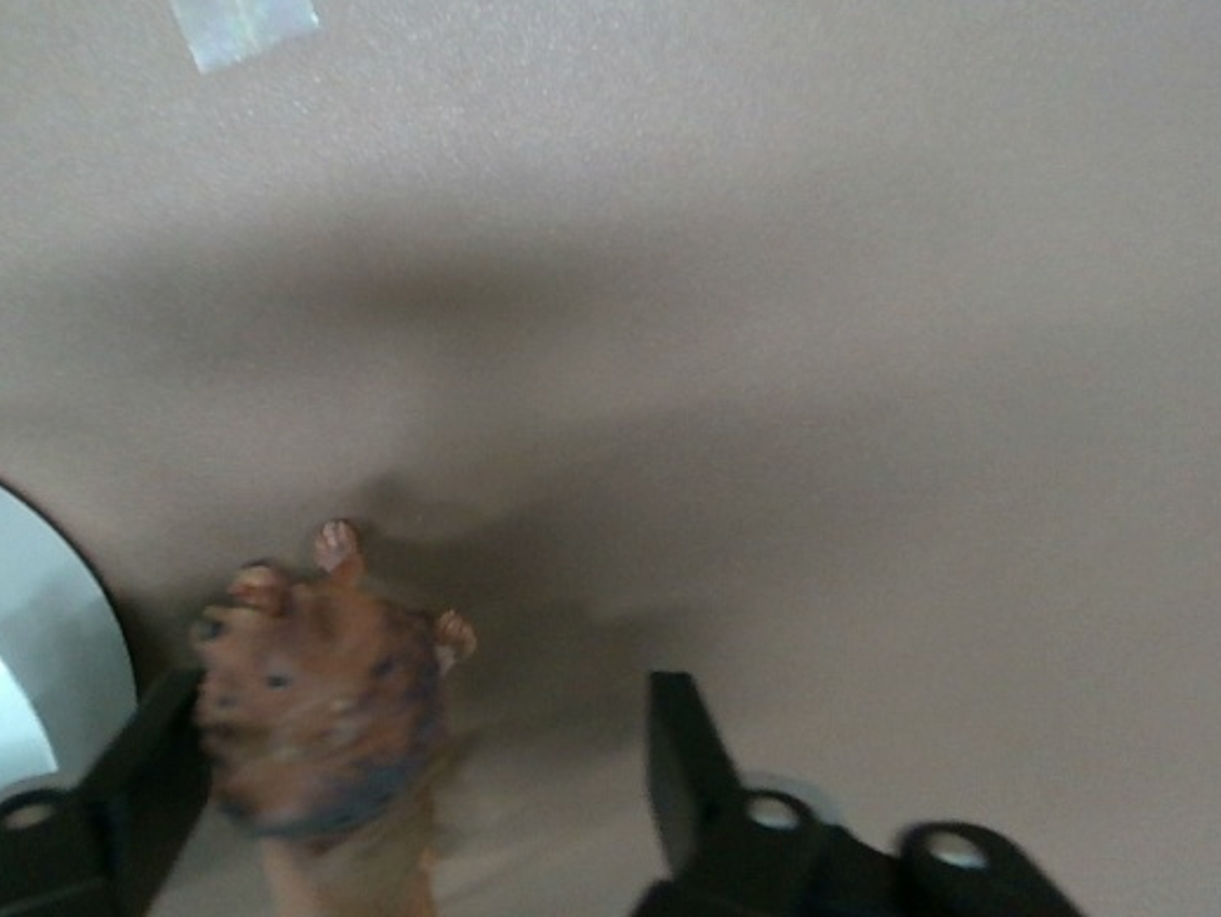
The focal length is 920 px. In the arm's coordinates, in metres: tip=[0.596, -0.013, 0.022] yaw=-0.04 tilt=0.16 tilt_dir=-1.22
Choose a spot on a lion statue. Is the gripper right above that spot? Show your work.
Lion statue: at (319, 706)
Going straight down, the gripper lands at: (431, 706)
Offset right in the image: about -0.014 m
Offset up in the image: about 0.026 m
Image right, in the arm's axes = (cos(yaw), sin(yaw)) = (cos(-0.04), sin(-0.04)) = (0.999, -0.040)
Image up, in the arm's axes = (-sin(yaw), cos(yaw)) = (0.040, 0.999)
Move = offset right * image right + offset up * image up = -0.014 * (0.999, -0.040) + 0.026 * (0.040, 0.999) = (-0.013, 0.027) m
Target = tip + move = (0.596, -0.013) + (-0.013, 0.027) = (0.583, 0.014) m
Length of the move = sqrt((-0.013)^2 + 0.027^2) = 0.030 m
Lined up (within 0.02 m)? 0.030 >= 0.02, so no
